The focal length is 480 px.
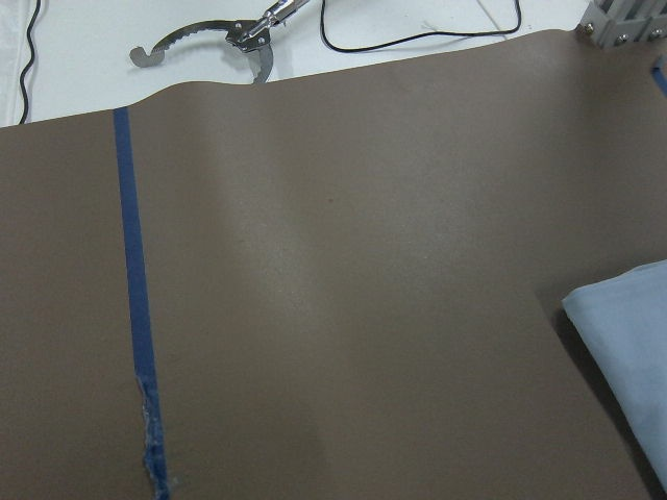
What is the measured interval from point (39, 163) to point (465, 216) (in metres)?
0.276

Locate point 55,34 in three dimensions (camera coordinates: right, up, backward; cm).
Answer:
(-31.5, 24.7, -54.7)

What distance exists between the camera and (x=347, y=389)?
246mm

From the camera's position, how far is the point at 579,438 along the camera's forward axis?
0.779 feet

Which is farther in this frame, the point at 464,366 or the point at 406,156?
the point at 406,156

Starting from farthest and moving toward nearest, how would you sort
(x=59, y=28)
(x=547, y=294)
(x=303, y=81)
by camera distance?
(x=59, y=28), (x=303, y=81), (x=547, y=294)

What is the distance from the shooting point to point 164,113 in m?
0.340

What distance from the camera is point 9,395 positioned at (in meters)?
0.238

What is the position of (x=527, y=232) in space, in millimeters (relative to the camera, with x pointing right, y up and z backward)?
(119, 12, -299)

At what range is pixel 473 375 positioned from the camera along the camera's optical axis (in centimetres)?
25.2

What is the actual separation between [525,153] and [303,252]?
0.171 metres

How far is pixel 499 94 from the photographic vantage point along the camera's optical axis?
362 millimetres

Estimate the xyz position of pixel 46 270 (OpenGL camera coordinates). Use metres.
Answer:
(-0.163, -0.010, -0.274)

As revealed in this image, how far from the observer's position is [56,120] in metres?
0.334

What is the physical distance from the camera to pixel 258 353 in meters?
0.254

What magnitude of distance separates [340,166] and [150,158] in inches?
4.91

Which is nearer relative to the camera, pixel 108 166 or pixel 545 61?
pixel 108 166

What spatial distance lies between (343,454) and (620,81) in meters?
0.346

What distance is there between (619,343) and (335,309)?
151 mm

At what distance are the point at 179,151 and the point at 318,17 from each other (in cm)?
34.5

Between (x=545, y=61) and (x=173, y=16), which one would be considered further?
(x=173, y=16)

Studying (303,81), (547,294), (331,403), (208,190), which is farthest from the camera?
(303,81)

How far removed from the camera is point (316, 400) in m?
0.243
